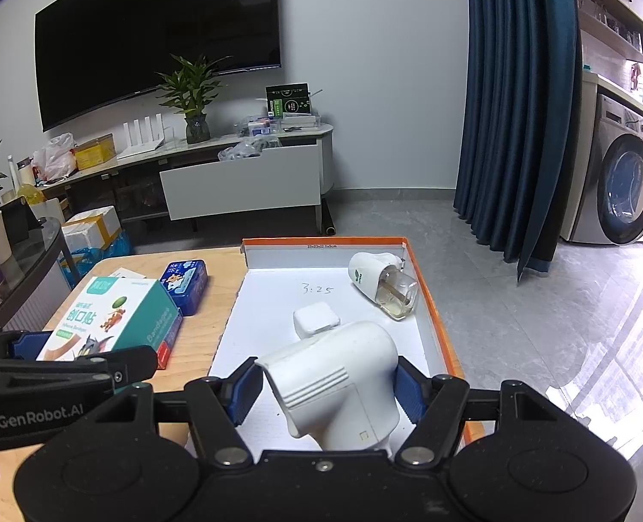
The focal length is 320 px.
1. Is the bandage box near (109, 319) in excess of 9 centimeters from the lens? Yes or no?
yes
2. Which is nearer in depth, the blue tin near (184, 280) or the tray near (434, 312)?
the tray
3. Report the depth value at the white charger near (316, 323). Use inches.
12.2 inches
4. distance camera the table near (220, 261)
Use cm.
48.0 centimeters
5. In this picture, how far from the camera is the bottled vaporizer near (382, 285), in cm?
35.4 centimeters
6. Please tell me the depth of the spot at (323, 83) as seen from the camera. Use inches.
52.8 inches
